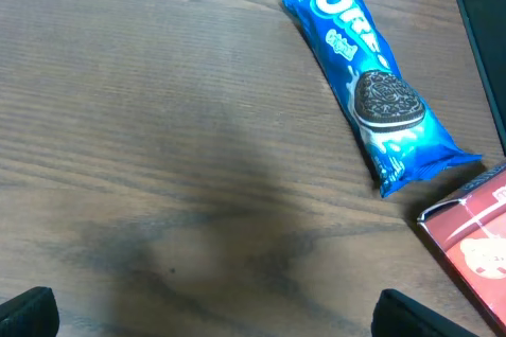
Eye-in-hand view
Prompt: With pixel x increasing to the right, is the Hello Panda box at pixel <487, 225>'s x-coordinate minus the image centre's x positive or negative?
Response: positive

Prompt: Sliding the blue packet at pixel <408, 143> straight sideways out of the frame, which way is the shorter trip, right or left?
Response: right

